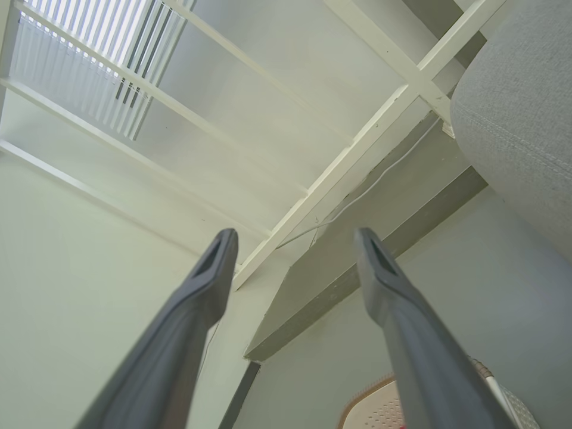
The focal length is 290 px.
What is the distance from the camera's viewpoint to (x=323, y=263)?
3.114 ft

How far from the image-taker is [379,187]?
2.971 feet

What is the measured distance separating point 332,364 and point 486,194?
1.838 feet

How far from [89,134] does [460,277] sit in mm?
959

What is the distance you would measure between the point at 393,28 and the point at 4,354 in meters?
1.428

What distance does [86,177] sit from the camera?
893 mm

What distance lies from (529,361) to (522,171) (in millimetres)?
325

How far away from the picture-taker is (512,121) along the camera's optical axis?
0.279 metres

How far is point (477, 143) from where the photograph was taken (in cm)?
35.5

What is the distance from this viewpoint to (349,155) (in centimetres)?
76.9

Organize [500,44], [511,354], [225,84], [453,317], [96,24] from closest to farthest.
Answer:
[500,44] → [511,354] → [453,317] → [96,24] → [225,84]

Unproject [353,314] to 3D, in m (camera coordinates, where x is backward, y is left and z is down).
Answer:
(-0.803, -0.186, 0.274)

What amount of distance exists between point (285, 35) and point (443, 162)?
0.555m

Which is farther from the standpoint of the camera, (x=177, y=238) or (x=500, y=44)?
(x=177, y=238)

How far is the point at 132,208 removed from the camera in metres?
0.941

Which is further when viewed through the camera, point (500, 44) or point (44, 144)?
point (44, 144)

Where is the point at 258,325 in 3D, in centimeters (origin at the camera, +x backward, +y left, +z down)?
(-109.6, 10.0, 41.4)

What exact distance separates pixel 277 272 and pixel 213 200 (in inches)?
16.34

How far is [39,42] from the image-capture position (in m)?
0.788

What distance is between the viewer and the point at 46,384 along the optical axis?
800 mm

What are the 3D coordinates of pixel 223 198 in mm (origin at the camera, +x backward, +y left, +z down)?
(-1110, 234, -63)

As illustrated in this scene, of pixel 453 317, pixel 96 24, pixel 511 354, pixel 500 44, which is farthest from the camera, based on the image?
pixel 96 24
